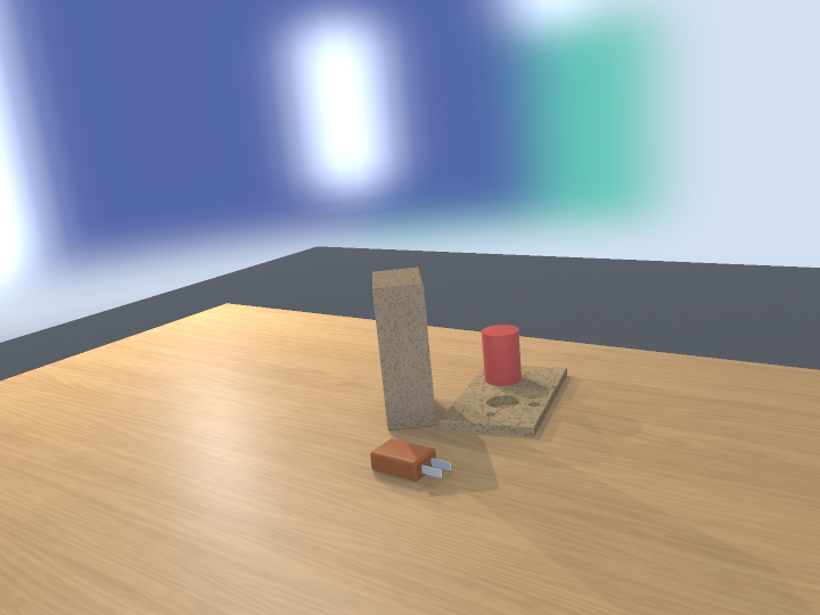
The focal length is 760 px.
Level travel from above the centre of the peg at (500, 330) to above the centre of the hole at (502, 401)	5.7 cm
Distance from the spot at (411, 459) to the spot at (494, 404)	15.0 cm
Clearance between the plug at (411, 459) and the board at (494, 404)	5.9 cm
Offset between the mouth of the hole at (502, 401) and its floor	0.7 cm
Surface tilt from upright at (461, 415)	90°
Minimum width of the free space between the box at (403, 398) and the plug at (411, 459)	5.1 cm
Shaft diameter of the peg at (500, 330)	3.6 cm
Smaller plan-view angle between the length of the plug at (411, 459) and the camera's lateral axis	36°
